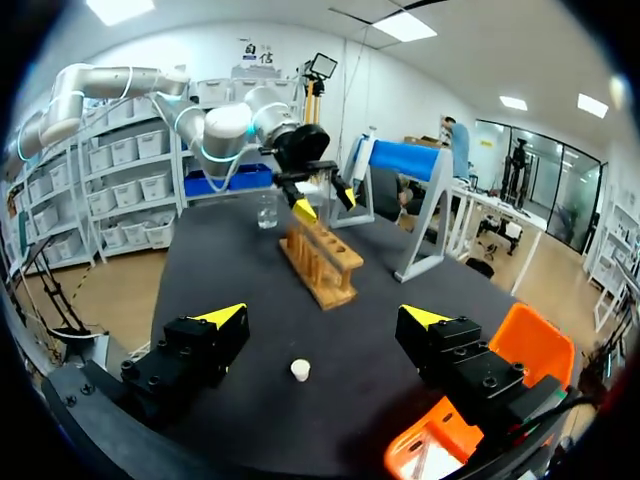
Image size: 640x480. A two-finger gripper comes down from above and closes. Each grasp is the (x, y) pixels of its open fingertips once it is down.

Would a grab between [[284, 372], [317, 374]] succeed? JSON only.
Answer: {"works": true}

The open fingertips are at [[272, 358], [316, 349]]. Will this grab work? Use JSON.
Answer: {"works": false, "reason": "misses"}

